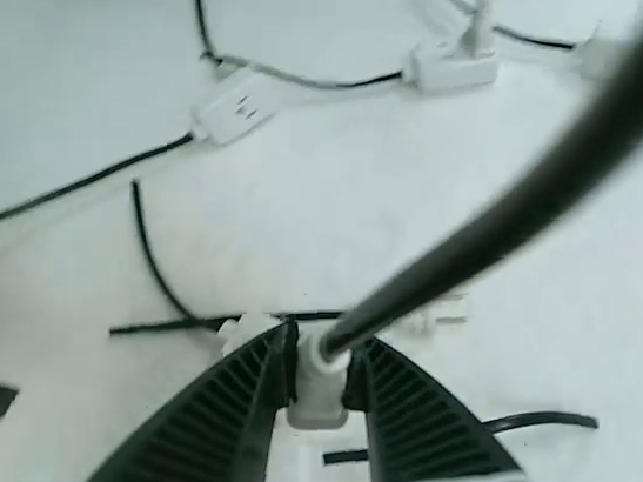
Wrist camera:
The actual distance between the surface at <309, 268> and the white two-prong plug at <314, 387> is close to 15 centimeters.
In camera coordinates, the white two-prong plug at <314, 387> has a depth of 12 centimeters.
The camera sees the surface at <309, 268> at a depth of 27 centimeters.
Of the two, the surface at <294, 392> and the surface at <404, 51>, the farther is the surface at <404, 51>.
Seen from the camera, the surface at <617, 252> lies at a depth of 24 centimeters.
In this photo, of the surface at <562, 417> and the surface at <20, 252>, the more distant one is the surface at <20, 252>.
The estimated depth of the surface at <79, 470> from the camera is 25 centimeters.
